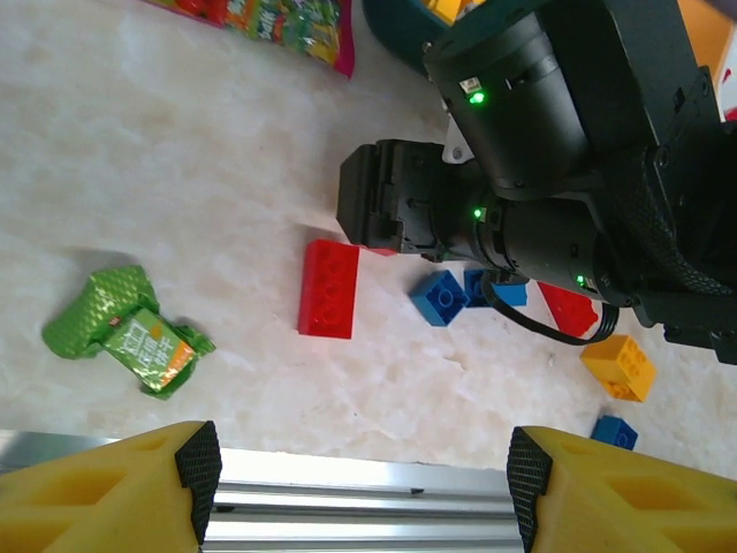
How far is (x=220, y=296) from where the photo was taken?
0.29m

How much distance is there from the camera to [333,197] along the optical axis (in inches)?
13.09

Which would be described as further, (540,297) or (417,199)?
(540,297)

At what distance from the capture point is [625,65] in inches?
4.83

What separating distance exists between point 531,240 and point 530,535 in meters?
0.13

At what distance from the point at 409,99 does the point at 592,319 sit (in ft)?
0.85

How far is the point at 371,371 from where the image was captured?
1.103 ft

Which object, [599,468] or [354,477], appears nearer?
[599,468]

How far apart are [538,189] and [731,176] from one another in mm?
62

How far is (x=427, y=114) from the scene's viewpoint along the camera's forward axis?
377 mm

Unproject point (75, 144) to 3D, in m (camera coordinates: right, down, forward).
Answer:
(-0.166, -0.079, 0.261)

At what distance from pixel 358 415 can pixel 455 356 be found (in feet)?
0.32

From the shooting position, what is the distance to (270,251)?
309 millimetres

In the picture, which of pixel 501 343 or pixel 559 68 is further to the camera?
pixel 501 343

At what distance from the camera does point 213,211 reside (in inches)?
11.56

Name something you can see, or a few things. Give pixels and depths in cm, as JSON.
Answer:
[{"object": "metal rail", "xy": [369, 495], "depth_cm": 33.1}, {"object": "longer red lego", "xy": [328, 288], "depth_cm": 30.2}]

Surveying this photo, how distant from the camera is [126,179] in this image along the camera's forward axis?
27.2 cm

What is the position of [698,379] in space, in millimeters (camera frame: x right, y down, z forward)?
(398, 117, 527)
